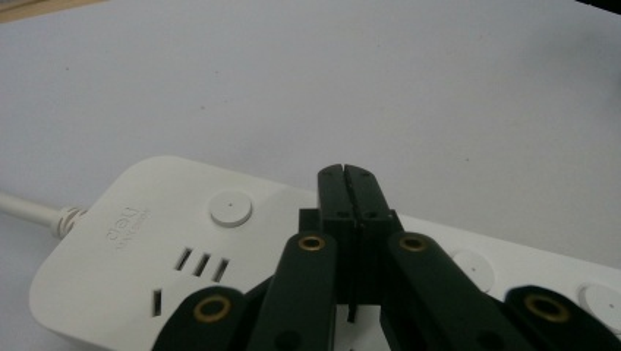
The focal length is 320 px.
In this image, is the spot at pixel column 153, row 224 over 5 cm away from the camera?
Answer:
Yes
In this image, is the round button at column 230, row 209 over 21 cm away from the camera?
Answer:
No
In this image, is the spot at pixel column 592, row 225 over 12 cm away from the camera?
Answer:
Yes
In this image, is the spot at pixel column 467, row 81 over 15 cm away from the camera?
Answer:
Yes
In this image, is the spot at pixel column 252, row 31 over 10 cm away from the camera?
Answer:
Yes
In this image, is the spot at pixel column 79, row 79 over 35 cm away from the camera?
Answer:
No
